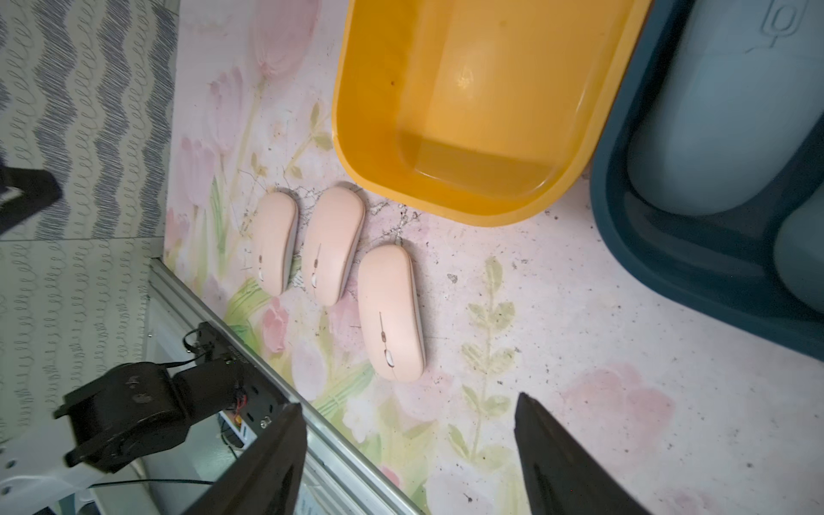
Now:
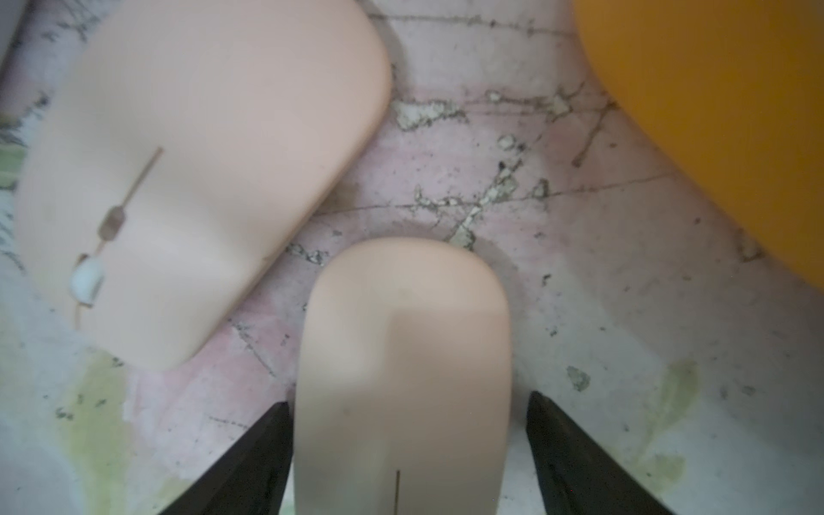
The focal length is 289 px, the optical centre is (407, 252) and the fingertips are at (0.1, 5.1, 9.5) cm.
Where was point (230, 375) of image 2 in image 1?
[351, 308]
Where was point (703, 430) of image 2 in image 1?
[514, 286]
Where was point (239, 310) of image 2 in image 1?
[347, 285]
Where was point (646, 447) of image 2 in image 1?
[492, 301]
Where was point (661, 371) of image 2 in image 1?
[483, 264]
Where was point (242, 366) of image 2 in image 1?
[353, 304]
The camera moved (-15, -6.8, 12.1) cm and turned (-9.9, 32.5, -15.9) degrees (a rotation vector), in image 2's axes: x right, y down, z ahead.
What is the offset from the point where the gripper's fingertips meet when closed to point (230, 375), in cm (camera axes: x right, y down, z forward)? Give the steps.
Same point in image 1: (351, 308)
Lens distortion: small
Corrected for the turn = (351, 308) rotated by (9.9, -32.5, 15.9) degrees = (126, 215)
Disparity in y = 215 - 375 = -160 px
Pixels from centre = 215 - 252 = -37 px
Depth = (focal length * move down - pixels from centre * move ahead) / disparity = (289 * (-6.8) - (-37) * 12.1) / (-160) = (-1965.2 - (-447.7)) / (-160) = -1517.5 / (-160) = 9.5 cm
Right of the camera ~ -5.8 cm
Down from the camera ~ 3.8 cm
From the fingertips = (right, down, depth) - fingertips = (-5.8, 3.8, 9.5) - (0.1, 5.1, 9.5) = (-5.9, -1.3, 0.0) cm
Would the fingertips close on that exact spot? no
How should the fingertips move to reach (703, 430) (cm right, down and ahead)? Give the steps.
Same point in image 1: (514, 286)
Lens distortion: small
Corrected for the turn = (514, 286) rotated by (9.9, -32.5, 15.9) degrees = (340, 239)
Disparity in x = 340 - 703 = -363 px
Pixels from centre = 340 - 407 = -67 px
Depth = (focal length * move right - pixels from centre * move ahead) / disparity = (289 * (-15) - (-67) * 12.1) / (-363) = (-4335 - (-810.7)) / (-363) = -3524.3 / (-363) = 9.7 cm
Right of the camera ~ 10.0 cm
Down from the camera ~ 5.6 cm
From the fingertips = (right, down, depth) - fingertips = (10.0, 5.6, 9.7) - (0.1, 5.1, 9.5) = (9.9, 0.5, 0.2) cm
Would the fingertips close on that exact spot? no
